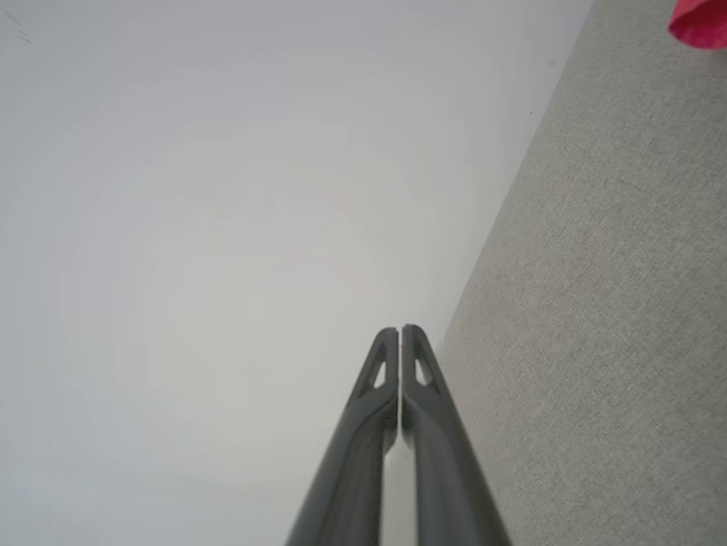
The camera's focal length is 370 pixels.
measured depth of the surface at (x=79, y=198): 19 in
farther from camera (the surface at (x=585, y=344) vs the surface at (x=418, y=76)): the surface at (x=418, y=76)
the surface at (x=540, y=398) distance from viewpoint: 9 in
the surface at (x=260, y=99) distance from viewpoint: 18 in
